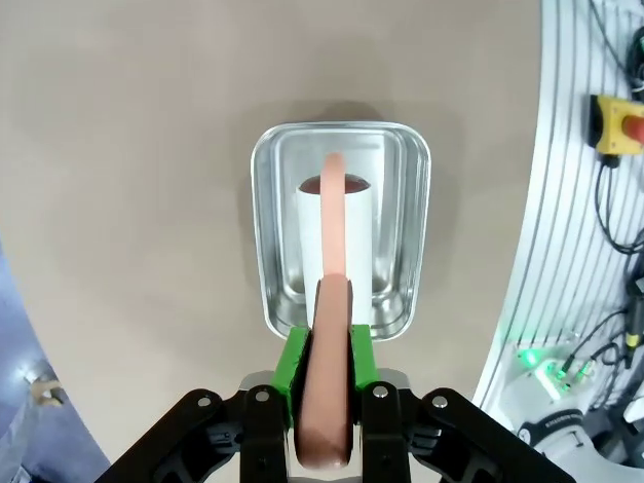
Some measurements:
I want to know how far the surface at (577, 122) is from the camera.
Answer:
Looks like 42.0 cm.
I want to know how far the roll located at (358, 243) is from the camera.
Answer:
Looks like 20.6 cm.
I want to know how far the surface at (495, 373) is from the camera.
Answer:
Looks like 60.0 cm.
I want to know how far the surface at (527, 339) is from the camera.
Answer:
Looks like 56.9 cm.
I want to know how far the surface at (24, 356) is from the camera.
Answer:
Looks like 158.4 cm.
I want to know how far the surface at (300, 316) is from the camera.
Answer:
Looks like 33.2 cm.
